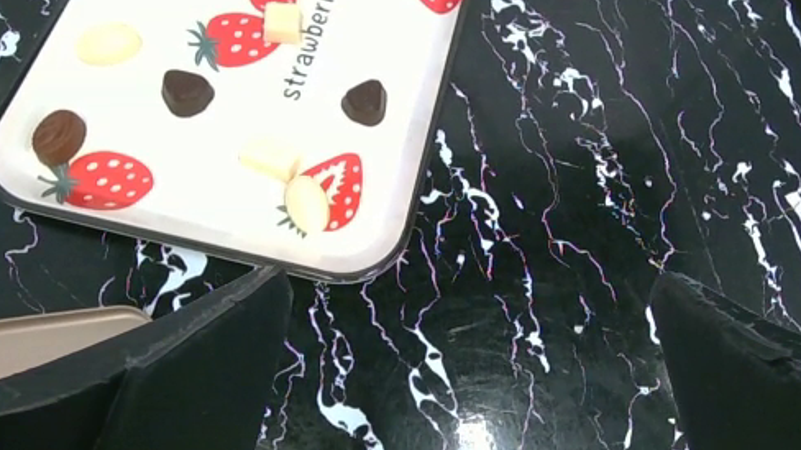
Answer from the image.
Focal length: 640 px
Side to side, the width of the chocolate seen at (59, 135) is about 3.4 centimeters.
